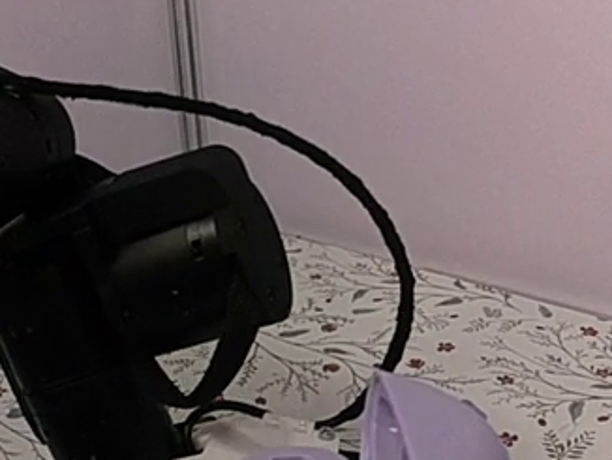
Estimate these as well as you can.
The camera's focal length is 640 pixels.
Of the spot at pixel column 378, row 121 and the spot at pixel column 451, row 361, the more remote from the camera is the spot at pixel column 378, row 121.
Straight-line distance, the spot at pixel column 27, row 158 to the spot at pixel column 378, row 121: 57.7 cm.
The photo places the spot at pixel column 220, row 316 at a depth of 22.0 cm.
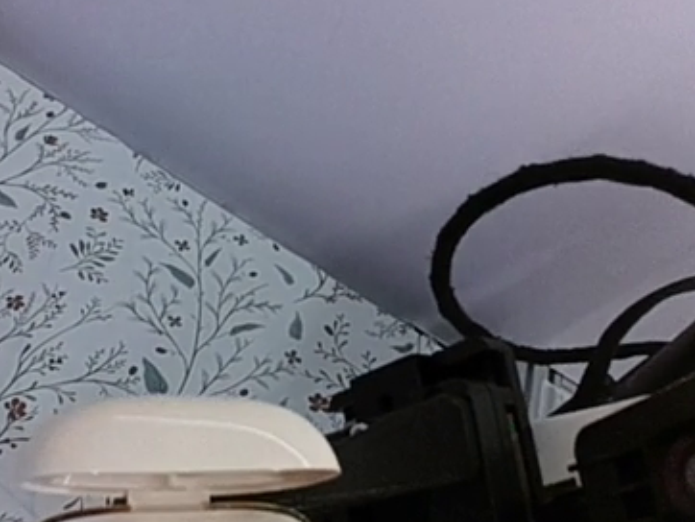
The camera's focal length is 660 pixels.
Of the spot at pixel column 110, row 73 and the spot at pixel column 187, row 369, the more remote from the camera is the spot at pixel column 110, row 73.
Straight-line distance, the spot at pixel column 187, row 369 to the spot at pixel column 116, row 85: 35.0 cm.
The photo places the spot at pixel column 263, row 108 at a depth of 62.6 cm.
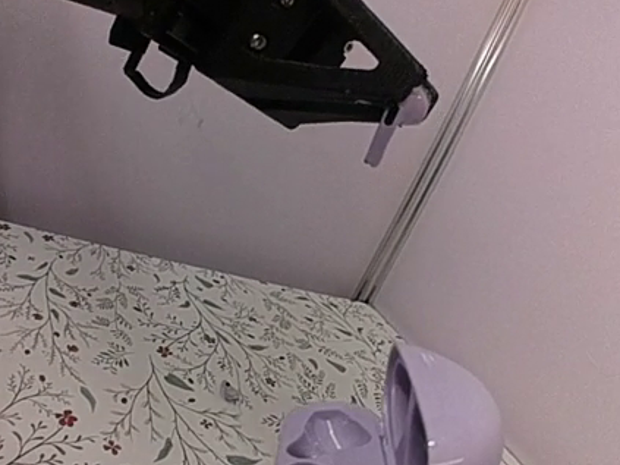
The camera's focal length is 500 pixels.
Of the spot at pixel column 132, row 173 and the spot at pixel column 443, row 115, the more remote from the camera is the spot at pixel column 443, row 115.
Straight-line distance, the spot at pixel column 236, row 415 to the spot at pixel column 43, row 242: 35.1 cm.
The photo places the spot at pixel column 43, row 242 at a depth of 59.7 cm.
